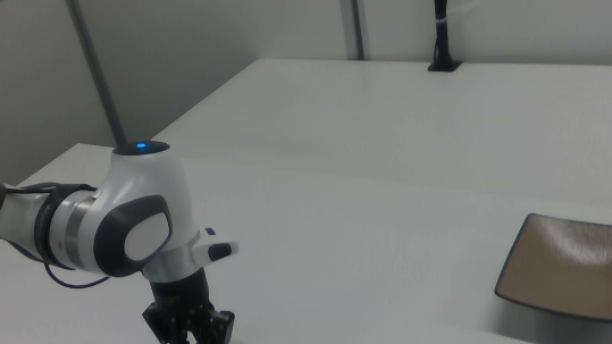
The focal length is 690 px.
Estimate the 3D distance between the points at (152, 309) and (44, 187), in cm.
24.3
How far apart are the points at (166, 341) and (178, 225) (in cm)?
21.7
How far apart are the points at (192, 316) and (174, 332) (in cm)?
4.5
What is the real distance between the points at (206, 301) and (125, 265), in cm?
18.1
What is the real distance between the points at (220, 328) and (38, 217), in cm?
28.4
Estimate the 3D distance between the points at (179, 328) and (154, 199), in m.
0.239
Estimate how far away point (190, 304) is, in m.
0.921
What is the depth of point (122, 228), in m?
0.771
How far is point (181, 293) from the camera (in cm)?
90.8
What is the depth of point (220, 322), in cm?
93.5
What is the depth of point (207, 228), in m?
0.931
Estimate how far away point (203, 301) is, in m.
0.936
